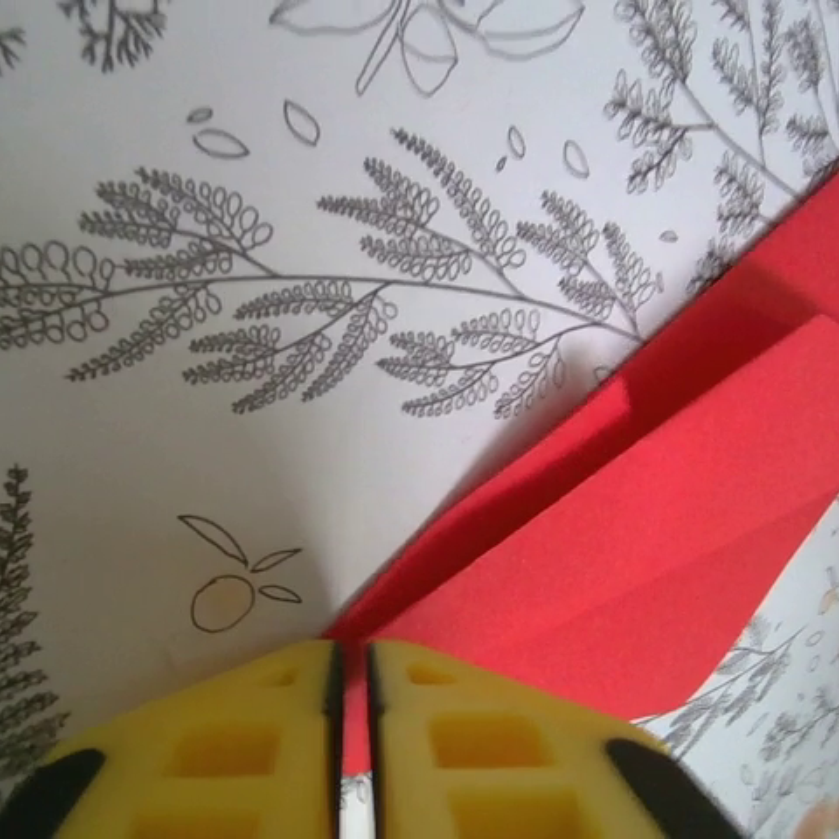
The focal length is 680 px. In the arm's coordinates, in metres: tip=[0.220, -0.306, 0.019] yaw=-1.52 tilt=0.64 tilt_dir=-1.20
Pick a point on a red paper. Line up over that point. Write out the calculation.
Red paper: at (598, 575)
Going straight down, the gripper lands at: (332, 651)
Offset right in the image ≈ 0.058 m
Offset up in the image ≈ -0.005 m, after correcting for the viewing angle (in raw pixels, the point is above the landing spot)
Image right, in the arm's axes = (cos(yaw), sin(yaw)) = (cos(-1.52), sin(-1.52)) = (0.051, -0.999)
Image up, in the arm's axes = (-sin(yaw), cos(yaw)) = (0.999, 0.051)
Move = offset right · image right + offset up · image up = 0.058 · (0.051, -0.999) + (-0.005) · (0.999, 0.051) = (-0.002, -0.058) m
New position = tip + move = (0.220, -0.306) + (-0.002, -0.058) = (0.218, -0.364) m
Length of the move = √((-0.002)² + (-0.058)²) = 0.058 m
Lined up already (within 0.02 m)? 0.058 ≥ 0.02, so no
